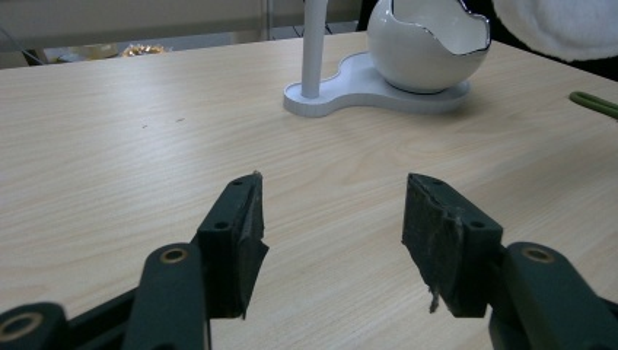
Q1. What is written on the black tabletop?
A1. The tabletop is not black but light wood-grain, and no writing is visible on it.

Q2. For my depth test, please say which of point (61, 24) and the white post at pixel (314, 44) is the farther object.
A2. Comparing the white post at pixel (314, 44) and point (61, 24), the more distant object is point (61, 24).

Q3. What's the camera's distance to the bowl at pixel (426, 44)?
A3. Relative to the camera, the bowl at pixel (426, 44) sits at a depth of 30.6 cm.

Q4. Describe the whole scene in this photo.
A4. Two dark gripper fingers reach in from the bottom over a light wood-grain tabletop. Toward the back stands a pale base holding an upright post and a rounded white container with a jagged rim. A fluffy white object and a thin green item are partly visible at the right.

